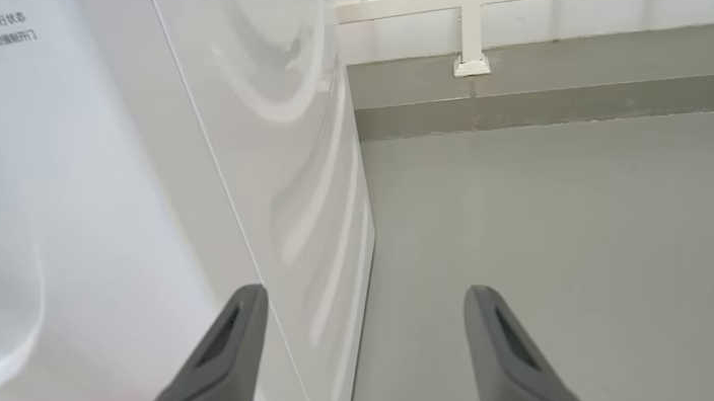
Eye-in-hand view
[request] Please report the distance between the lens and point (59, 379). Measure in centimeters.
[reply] ~32.2 cm.
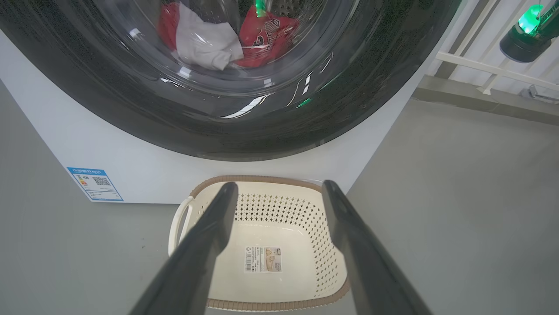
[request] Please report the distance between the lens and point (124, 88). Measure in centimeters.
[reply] ~26.4 cm.
